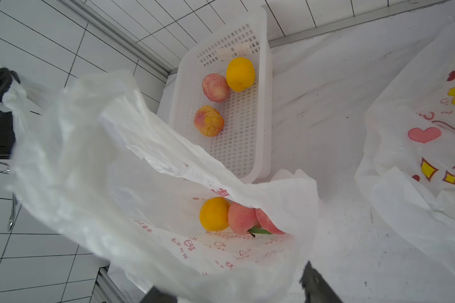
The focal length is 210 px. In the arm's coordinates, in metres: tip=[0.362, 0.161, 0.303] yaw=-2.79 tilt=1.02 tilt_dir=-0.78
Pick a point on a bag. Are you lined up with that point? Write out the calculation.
Bag: at (453, 172)
Spot straight below the gripper: (350, 269)
Error right in the picture ≈ 0.136 m
Error up in the picture ≈ 0.100 m
Picture right, in the arm's axes = (cos(yaw), sin(yaw)) = (cos(-2.79), sin(-2.79)) = (-0.939, -0.344)
Picture up, in the arm's axes = (-sin(yaw), cos(yaw)) = (0.344, -0.939)
Move = error right × picture right + error up × picture up = 0.136 × (-0.939, -0.344) + 0.100 × (0.344, -0.939) = (-0.093, -0.141) m
Goal = tip + move = (0.362, 0.161) + (-0.093, -0.141) = (0.269, 0.020) m
Distance to move = √((-0.093)² + (-0.141)²) = 0.169 m
Lined up (within 0.02 m)? 0.169 ≥ 0.02, so no
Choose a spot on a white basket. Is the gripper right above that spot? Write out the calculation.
White basket: at (239, 146)
Spot straight below the gripper: (350, 269)
Error right in the picture ≈ -0.192 m
Error up in the picture ≈ 0.239 m
Picture right, in the arm's axes = (cos(yaw), sin(yaw)) = (cos(-2.79), sin(-2.79)) = (-0.939, -0.344)
Picture up, in the arm's axes = (-sin(yaw), cos(yaw)) = (0.344, -0.939)
Move = error right × picture right + error up × picture up = -0.192 × (-0.939, -0.344) + 0.239 × (0.344, -0.939) = (0.263, -0.158) m
Goal = tip + move = (0.362, 0.161) + (0.263, -0.158) = (0.625, 0.003) m
Distance to move = √(0.263² + (-0.158)²) = 0.307 m
Lined up (within 0.02 m)? 0.307 ≥ 0.02, so no
